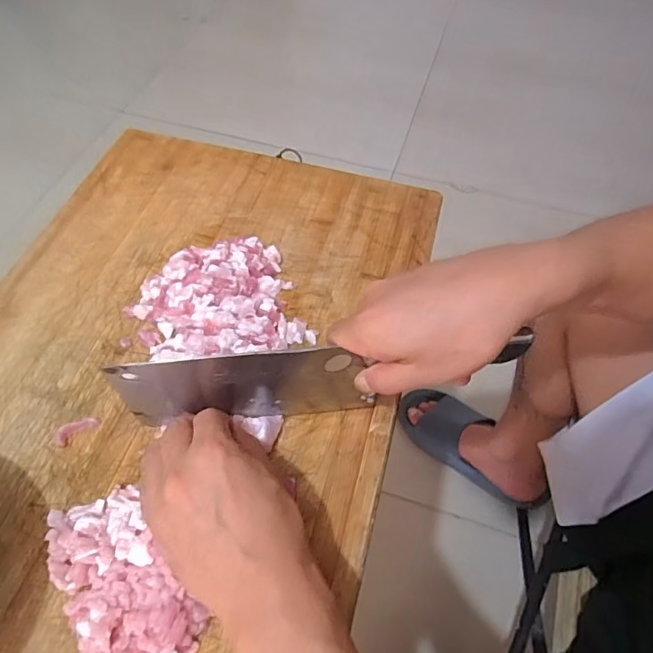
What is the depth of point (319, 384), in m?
0.342
